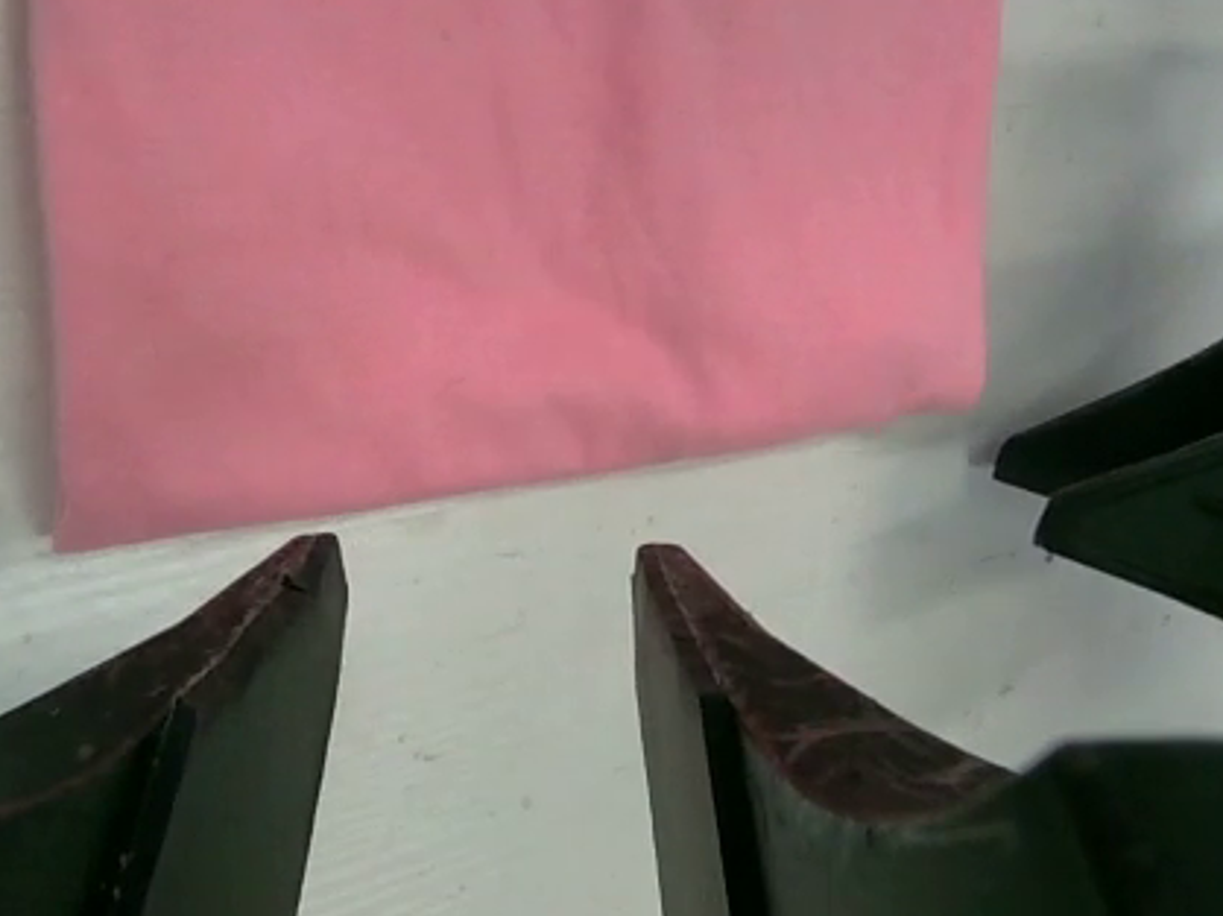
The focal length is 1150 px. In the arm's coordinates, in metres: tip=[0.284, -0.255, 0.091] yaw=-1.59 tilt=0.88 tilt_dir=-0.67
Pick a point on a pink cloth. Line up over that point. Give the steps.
Pink cloth: at (510, 83)
Going straight down, the gripper lands at: (256, 455)
Error right in the image ≈ 0.053 m
Error up in the image ≈ 0.067 m
Image right, in the arm's axes = (cos(yaw), sin(yaw)) = (cos(-1.59), sin(-1.59)) = (-0.019, -1.000)
Image up, in the arm's axes = (-sin(yaw), cos(yaw)) = (1.000, -0.019)
Move = error right × image right + error up × image up = 0.053 × (-0.019, -1.000) + 0.067 × (1.000, -0.019) = (0.066, -0.054) m
Goal = tip + move = (0.284, -0.255) + (0.066, -0.054) = (0.350, -0.309) m
Distance to move = √(0.066² + (-0.054)²) = 0.085 m
Lined up before moving (within 0.02 m)? 0.085 ≥ 0.02, so no
